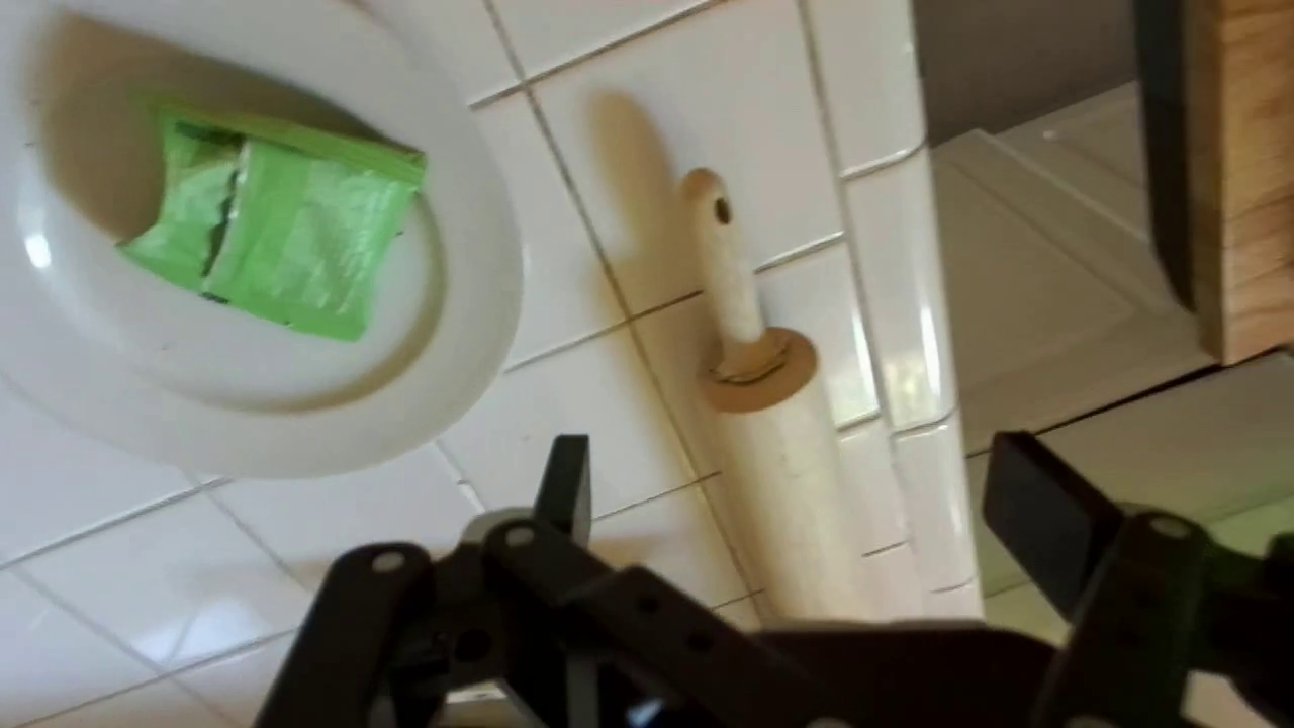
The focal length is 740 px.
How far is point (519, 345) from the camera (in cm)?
33.8
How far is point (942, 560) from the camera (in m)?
0.464
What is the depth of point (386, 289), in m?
0.303
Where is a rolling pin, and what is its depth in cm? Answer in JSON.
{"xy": [761, 377], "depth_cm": 32.8}
